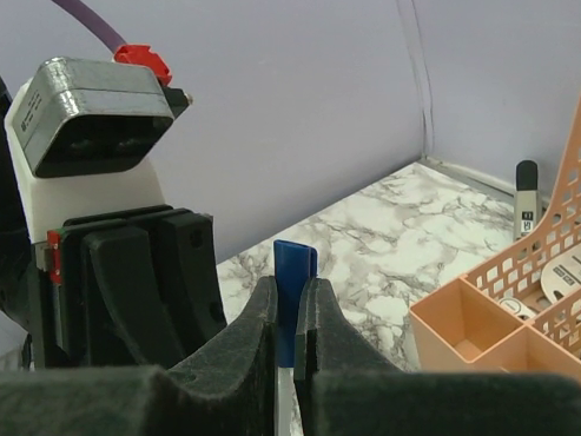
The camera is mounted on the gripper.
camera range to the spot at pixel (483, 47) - 24.6 inches
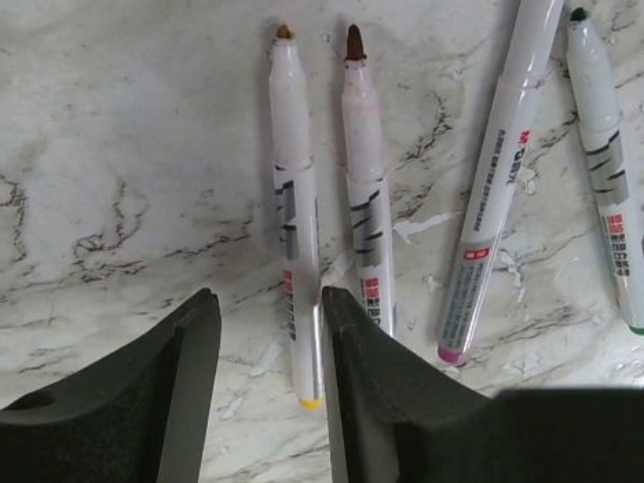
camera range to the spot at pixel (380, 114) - 5.0 inches
